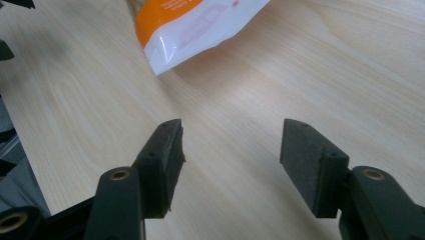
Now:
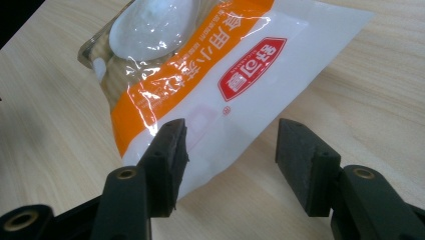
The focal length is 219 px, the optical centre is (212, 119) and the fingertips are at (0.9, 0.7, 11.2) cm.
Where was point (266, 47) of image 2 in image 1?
out of view
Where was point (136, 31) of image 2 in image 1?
out of view
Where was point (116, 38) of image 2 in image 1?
out of view
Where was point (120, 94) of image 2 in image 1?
[145, 0]
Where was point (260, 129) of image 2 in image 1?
[260, 6]
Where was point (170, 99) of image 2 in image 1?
[189, 4]
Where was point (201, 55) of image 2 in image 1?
out of view
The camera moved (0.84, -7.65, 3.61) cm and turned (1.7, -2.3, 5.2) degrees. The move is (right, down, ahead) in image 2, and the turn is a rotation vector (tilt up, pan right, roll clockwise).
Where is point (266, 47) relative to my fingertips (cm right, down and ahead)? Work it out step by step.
In image 1: out of view, so can't triangulate
Depth by eye: about 13.0 cm
Right of the camera = (x - centre x) * depth / focal length = (266 - 212) * 13.0 / 219 = 3.2 cm
Down from the camera = (y - centre y) * depth / focal length = (47 - 119) * 13.0 / 219 = -4.3 cm
From the fingertips = (right, down, depth) - fingertips = (3.2, -4.3, 13.0) - (0.9, 0.7, 11.2) = (2.3, -5.0, 1.8) cm
Would the fingertips close on that exact spot? no
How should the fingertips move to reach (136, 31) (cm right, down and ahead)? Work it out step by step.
In image 1: out of view, so can't triangulate
Depth by eye: about 18.4 cm
Right of the camera = (x - centre x) * depth / focal length = (136 - 212) * 18.4 / 219 = -6.4 cm
Down from the camera = (y - centre y) * depth / focal length = (31 - 119) * 18.4 / 219 = -7.4 cm
From the fingertips = (right, down, depth) - fingertips = (-6.4, -7.4, 18.4) - (0.9, 0.7, 11.2) = (-7.3, -8.1, 7.2) cm
Would the fingertips close on that exact spot? no
